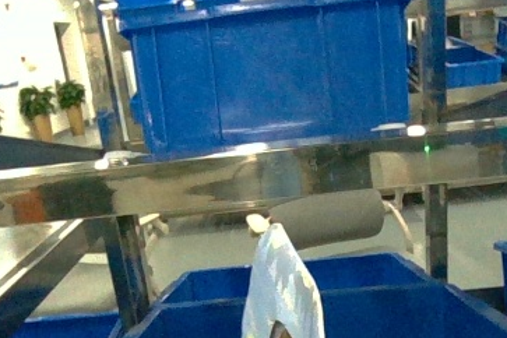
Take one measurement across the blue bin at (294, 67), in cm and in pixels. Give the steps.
Actual size ≈ 32.3 cm
Opposite edges: (139, 87), (404, 54)
Apparent size = √((404 − 139)² + (87 − 54)²) = 267 px
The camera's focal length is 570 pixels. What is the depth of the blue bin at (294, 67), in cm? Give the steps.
Distance from the camera = focal length × actual size ÷ apparent size = 570 × 32.3 ÷ 267 = 69.0 cm
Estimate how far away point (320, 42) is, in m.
0.666
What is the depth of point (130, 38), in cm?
68.2
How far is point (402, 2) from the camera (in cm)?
65.9
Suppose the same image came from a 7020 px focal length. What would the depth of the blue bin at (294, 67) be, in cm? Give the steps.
Distance from the camera = focal length × actual size ÷ apparent size = 7020 × 32.3 ÷ 267 = 849.2 cm
